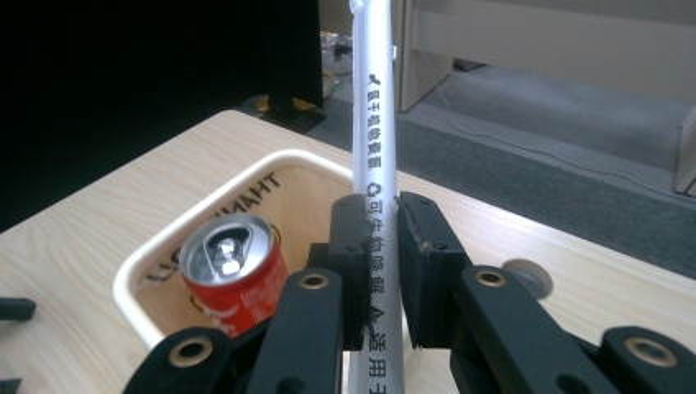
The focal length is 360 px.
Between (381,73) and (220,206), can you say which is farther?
(220,206)

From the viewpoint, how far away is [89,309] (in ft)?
1.162

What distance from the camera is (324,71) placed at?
2.067 m

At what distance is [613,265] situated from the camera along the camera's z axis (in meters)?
0.356

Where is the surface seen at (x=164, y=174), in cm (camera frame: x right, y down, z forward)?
(-25.8, -3.1, 50.4)

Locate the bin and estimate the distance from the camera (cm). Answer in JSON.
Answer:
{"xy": [271, 191], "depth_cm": 28.1}

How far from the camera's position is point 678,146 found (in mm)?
1435

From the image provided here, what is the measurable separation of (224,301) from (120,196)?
375 mm

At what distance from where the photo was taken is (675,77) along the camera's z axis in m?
1.091

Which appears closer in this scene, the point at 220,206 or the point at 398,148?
the point at 220,206

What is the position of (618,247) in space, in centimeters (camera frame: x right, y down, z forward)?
(84.9, 15.8, 111.1)

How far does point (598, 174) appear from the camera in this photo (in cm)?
134.4

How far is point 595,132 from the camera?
1539mm

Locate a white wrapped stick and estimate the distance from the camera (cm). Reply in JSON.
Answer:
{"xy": [376, 130], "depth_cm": 11.7}

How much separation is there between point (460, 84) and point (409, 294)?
6.594 feet

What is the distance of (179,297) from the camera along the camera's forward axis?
9.55 inches

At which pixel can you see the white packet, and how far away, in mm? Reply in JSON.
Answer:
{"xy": [376, 164], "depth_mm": 108}

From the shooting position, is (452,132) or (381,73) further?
(452,132)

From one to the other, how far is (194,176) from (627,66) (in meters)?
1.341

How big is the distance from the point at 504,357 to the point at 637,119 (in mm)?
2031
